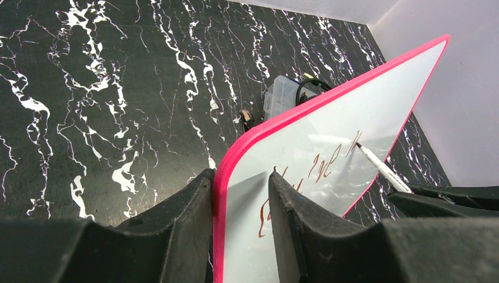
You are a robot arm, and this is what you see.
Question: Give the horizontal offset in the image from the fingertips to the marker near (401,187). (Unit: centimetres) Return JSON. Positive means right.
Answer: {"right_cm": 17.0}

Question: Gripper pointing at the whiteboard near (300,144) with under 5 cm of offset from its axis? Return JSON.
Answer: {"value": true}

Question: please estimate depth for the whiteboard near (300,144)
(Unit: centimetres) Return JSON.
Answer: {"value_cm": 16.4}

